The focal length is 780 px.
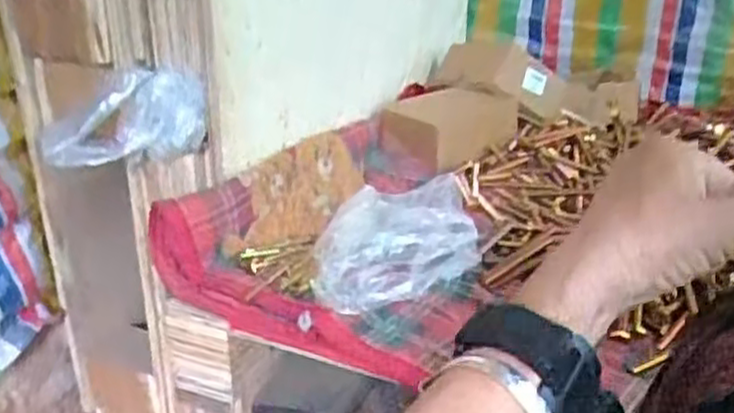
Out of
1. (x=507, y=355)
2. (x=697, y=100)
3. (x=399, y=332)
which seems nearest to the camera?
(x=507, y=355)

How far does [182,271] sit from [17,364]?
1.099ft

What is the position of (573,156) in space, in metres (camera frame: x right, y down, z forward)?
(0.326, -0.079, 1.232)

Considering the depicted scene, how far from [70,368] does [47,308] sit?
0.109m

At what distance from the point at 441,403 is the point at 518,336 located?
0.145 ft

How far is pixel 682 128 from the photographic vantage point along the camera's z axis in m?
1.414

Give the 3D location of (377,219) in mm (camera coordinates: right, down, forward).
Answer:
(12, 15, 868)

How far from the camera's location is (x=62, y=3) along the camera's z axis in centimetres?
83.5

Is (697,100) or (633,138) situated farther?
(697,100)

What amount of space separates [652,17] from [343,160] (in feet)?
2.748

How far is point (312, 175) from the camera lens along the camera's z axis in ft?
3.312

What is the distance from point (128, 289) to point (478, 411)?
0.924m

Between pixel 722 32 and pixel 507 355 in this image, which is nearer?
pixel 507 355

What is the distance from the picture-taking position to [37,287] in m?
1.035

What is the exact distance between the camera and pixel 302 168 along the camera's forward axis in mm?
995

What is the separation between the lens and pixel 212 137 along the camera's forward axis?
2.828ft

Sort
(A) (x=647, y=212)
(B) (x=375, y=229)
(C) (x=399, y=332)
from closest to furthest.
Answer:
(A) (x=647, y=212) → (C) (x=399, y=332) → (B) (x=375, y=229)

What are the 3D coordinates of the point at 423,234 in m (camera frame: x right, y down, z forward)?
(0.063, 0.031, 0.864)

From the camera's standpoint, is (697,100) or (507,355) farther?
(697,100)

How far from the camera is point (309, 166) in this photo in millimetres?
1006

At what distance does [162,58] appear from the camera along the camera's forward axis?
84.3 centimetres

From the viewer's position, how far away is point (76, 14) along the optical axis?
843mm

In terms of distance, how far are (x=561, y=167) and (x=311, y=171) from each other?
16.09 inches
